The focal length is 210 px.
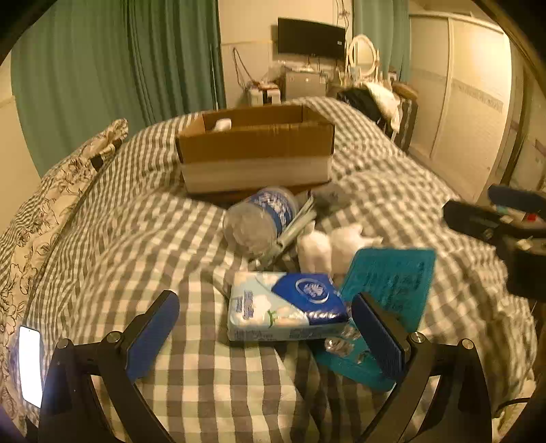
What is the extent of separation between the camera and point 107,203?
14.04 inches

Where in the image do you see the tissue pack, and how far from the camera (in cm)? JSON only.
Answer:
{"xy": [287, 307], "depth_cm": 11.8}

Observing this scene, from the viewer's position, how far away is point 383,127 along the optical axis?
41.96 inches

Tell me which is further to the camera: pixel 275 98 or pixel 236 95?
pixel 236 95

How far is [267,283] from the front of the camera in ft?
0.444

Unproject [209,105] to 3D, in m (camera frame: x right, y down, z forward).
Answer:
(-0.596, -1.377, 1.899)

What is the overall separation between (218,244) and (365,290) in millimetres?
154

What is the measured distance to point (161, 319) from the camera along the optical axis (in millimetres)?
87

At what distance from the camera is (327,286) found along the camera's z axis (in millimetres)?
135

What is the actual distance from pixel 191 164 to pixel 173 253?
0.148 metres

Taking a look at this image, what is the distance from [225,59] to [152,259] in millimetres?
2264

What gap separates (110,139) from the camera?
1.496ft

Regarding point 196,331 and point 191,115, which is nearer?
point 196,331

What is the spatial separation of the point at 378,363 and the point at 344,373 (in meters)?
0.044

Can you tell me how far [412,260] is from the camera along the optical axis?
0.119 m

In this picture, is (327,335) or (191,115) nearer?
(327,335)

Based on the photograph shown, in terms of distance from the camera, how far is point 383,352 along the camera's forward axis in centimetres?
6.8

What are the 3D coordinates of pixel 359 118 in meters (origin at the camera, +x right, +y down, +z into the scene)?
(0.228, -0.277, 0.415)
